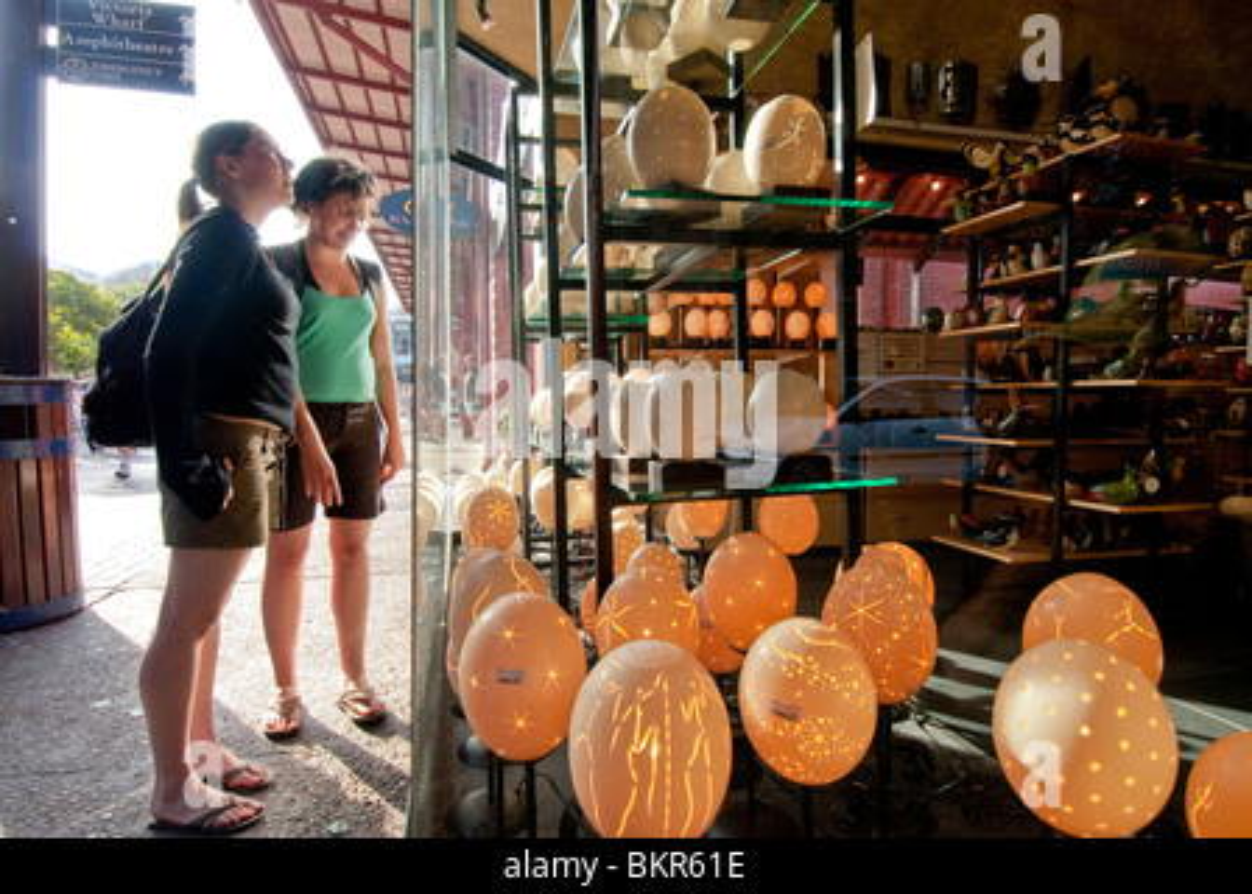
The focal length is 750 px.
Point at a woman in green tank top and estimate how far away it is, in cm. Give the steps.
Position in the image: (331, 440)
Endpoints: (297, 730), (342, 160)
Size in pixels = √((342 − 297)² + (730 − 160)²) = 572 px
Physical size ≈ 164.7 cm
Distance = focal length × physical size / size in pixels = 750 × 164.7 / 572 = 216.0 cm
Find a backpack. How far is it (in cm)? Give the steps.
Position in the image: (124, 372)
Endpoints: (107, 445), (171, 255)
Size in pixels = √((171 − 107)² + (445 − 255)²) = 200 px
Physical size ≈ 45.0 cm
Distance = focal length × physical size / size in pixels = 750 × 45.0 / 200 = 168.8 cm
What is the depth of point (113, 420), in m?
1.686
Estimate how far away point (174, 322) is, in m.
1.592
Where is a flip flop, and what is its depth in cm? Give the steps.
Position in the image: (208, 822)
Endpoints: (149, 828), (261, 817)
Size in pixels = √((261 − 149)² + (828 − 817)²) = 113 px
Physical size ≈ 25.5 cm
Distance = focal length × physical size / size in pixels = 750 × 25.5 / 113 = 169.2 cm
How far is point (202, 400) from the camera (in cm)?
162.0
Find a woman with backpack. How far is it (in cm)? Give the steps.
Position in the image: (213, 462)
Endpoints: (185, 831), (241, 121)
Size in pixels = √((241 − 185)² + (831 − 121)²) = 712 px
Physical size ≈ 158.0 cm
Distance = focal length × physical size / size in pixels = 750 × 158.0 / 712 = 166.4 cm
